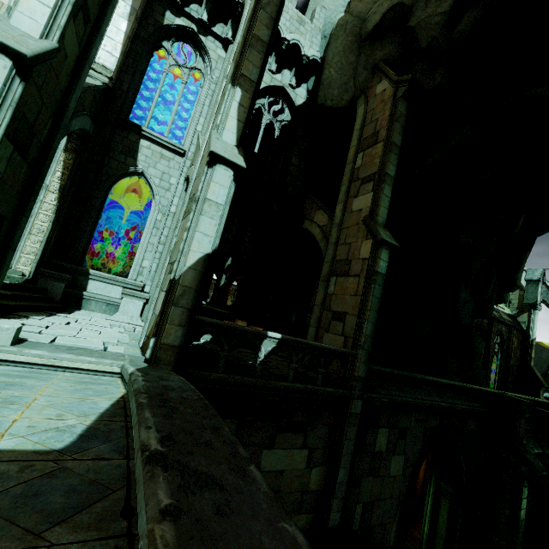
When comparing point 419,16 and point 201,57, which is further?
point 201,57

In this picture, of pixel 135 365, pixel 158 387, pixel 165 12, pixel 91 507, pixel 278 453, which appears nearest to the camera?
pixel 91 507

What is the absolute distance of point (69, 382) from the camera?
4184 mm

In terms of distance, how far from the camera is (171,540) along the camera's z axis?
1.25 meters

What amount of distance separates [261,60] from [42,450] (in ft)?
30.3

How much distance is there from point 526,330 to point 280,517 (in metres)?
31.8

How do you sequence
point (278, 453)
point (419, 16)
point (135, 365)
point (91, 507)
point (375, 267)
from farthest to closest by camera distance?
point (419, 16)
point (375, 267)
point (278, 453)
point (135, 365)
point (91, 507)

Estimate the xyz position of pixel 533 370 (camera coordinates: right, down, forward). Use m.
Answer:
(21.61, 7.99, 22.94)

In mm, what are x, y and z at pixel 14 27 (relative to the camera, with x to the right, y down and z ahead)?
(-4824, -4569, 5086)

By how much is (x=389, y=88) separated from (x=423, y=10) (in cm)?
325

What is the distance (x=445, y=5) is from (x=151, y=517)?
16205 mm

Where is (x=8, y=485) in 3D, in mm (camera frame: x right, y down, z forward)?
(-1650, 1310, 1700)

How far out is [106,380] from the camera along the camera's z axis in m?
5.06

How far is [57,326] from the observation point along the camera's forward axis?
6957 millimetres

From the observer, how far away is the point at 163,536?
49.6 inches

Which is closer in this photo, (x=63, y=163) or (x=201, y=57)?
(x=63, y=163)

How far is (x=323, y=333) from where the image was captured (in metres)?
10.1

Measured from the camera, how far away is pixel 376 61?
12.0 meters

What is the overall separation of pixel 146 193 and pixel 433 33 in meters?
17.5

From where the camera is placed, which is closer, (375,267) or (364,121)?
(375,267)

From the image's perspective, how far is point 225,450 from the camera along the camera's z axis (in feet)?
6.96

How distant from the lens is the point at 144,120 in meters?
12.0

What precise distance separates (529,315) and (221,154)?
30.4 m
